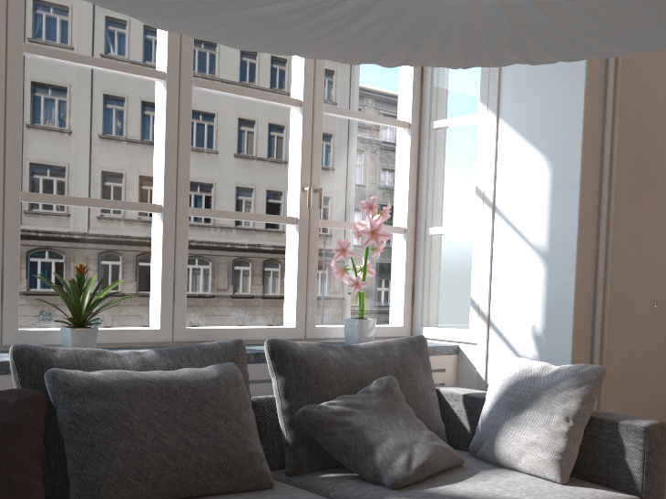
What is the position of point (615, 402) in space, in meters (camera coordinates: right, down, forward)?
(1.28, 0.69, 3.65)

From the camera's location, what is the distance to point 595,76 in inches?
138

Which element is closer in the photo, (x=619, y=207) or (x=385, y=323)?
(x=619, y=207)

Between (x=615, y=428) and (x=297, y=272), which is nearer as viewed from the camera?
(x=615, y=428)

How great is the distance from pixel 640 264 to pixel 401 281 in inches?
536

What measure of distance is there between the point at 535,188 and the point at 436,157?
92.8ft

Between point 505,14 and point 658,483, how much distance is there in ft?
7.28

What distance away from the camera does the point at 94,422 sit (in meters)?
2.21

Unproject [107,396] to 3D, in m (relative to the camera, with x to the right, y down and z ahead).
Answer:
(-0.65, 0.42, 2.28)

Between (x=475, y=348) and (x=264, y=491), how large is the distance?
5.45ft

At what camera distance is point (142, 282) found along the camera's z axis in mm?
51426

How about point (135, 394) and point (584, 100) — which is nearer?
point (135, 394)

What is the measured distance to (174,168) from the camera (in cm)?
329

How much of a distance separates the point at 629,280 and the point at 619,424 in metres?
1.06

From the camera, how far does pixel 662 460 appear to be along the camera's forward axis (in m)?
2.79

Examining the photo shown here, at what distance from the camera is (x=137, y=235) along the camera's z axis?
169ft

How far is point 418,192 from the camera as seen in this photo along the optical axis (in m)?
4.17

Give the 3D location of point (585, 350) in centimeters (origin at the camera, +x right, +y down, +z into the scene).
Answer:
(109, 44, 349)

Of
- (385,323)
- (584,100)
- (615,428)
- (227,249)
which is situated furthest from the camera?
(385,323)

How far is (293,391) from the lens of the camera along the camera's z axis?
285 cm

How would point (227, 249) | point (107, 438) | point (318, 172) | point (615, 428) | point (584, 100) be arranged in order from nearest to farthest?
point (107, 438)
point (615, 428)
point (584, 100)
point (318, 172)
point (227, 249)

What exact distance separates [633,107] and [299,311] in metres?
1.75

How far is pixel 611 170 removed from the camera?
3.56 meters
